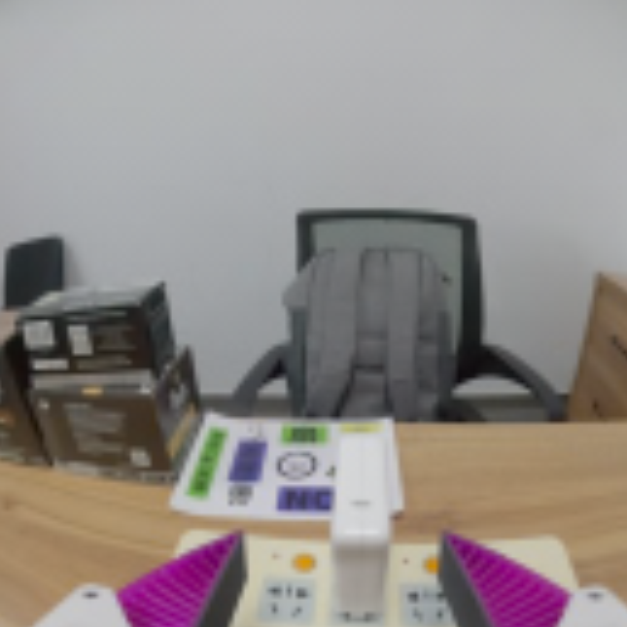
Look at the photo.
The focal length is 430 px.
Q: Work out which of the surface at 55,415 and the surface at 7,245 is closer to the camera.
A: The surface at 55,415.
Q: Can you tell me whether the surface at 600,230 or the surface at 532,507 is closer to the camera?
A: The surface at 532,507.
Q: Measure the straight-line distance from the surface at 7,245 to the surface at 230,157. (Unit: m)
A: 1.081m.
